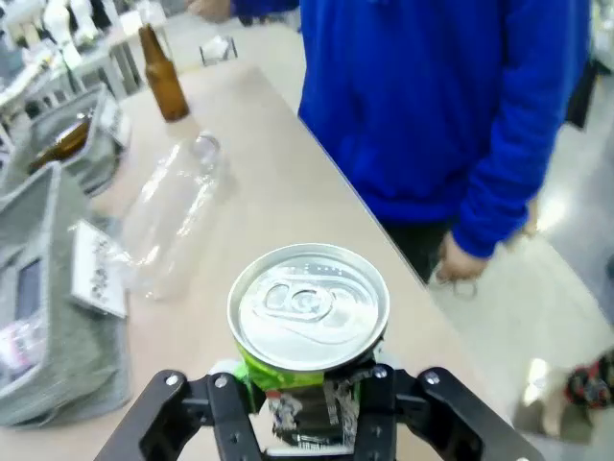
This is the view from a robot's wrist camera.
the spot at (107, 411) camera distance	27.3cm.
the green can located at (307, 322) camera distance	10.6cm.
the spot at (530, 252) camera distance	130.5cm.
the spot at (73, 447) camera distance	25.0cm.
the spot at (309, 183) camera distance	43.5cm.
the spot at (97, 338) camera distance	28.9cm.
